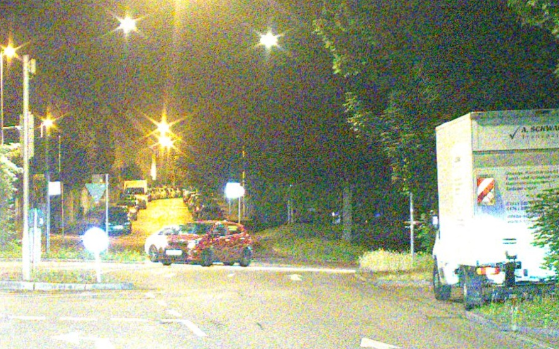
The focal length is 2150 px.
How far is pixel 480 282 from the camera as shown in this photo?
34278mm

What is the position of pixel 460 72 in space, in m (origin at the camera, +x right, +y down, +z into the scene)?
(3.62, -2.03, 43.39)

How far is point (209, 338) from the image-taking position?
25.7 meters

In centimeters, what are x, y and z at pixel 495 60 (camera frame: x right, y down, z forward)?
(485, -255, 4879)

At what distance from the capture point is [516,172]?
106 feet

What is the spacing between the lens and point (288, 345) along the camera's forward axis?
81.3ft

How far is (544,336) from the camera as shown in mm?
26922

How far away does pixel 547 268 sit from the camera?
32.3m

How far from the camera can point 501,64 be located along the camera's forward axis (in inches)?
1702

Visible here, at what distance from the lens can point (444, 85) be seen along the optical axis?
142ft

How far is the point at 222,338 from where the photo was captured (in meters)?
25.8

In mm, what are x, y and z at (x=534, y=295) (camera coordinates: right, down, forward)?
(4021, 1910, 34129)
